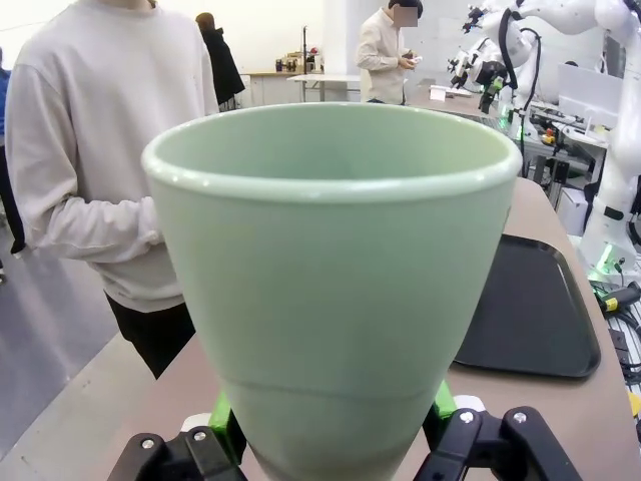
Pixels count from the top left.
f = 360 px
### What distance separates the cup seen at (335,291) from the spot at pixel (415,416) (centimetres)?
5.3 centimeters.

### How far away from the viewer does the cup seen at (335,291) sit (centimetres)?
5.4 centimeters.

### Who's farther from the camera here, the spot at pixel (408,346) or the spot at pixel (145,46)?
The spot at pixel (145,46).

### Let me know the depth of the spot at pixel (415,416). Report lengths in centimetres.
8.4 centimeters.

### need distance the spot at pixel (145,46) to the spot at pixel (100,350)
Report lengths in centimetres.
151.2 centimeters.

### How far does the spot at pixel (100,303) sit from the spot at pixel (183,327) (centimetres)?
145.7 centimeters.

